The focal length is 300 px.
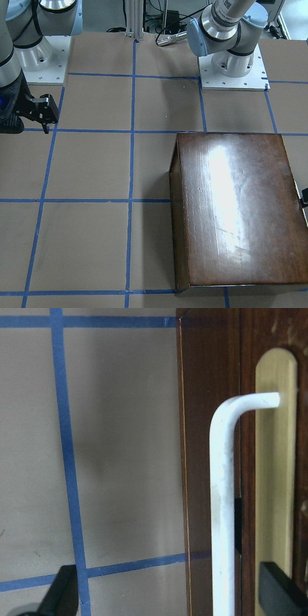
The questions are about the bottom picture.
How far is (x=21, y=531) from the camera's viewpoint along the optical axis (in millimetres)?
278

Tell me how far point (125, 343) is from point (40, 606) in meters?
0.233

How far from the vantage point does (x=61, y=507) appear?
0.284 meters

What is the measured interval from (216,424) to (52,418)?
0.177 metres

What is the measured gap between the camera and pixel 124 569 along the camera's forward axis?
1.014 feet

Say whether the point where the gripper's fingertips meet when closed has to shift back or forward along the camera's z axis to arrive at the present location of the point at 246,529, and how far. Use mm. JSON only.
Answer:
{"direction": "forward", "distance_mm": 31}

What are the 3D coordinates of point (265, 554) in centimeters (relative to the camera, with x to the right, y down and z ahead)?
(6.2, 5.1, 16.7)

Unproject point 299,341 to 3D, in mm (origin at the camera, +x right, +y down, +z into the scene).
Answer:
(65, -54, 135)

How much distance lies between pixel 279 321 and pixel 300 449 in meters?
0.064

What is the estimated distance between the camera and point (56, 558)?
0.290m

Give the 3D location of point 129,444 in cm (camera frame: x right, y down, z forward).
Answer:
(-2.4, -1.7, 29.0)

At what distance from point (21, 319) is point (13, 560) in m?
0.220

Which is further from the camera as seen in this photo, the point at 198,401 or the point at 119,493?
the point at 119,493

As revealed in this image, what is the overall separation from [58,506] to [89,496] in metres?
0.031

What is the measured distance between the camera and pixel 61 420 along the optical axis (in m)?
0.272

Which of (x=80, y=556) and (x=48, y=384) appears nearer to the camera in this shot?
(x=48, y=384)

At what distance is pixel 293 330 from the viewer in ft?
0.455

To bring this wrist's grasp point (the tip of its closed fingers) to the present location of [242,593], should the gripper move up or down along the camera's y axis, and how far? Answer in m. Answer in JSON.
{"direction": "down", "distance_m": 0.030}

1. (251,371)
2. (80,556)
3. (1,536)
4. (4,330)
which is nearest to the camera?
(251,371)

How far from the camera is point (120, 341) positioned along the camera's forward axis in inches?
10.78

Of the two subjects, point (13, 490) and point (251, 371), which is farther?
point (13, 490)

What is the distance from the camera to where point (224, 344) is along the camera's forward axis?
20.1 cm

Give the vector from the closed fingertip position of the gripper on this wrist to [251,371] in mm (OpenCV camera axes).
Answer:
(49, -110, 12)

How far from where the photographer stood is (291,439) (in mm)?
141

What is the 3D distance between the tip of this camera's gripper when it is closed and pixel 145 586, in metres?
0.176

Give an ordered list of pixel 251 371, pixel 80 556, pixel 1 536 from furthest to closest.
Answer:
pixel 80 556 → pixel 1 536 → pixel 251 371

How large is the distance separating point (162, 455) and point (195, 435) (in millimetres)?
47
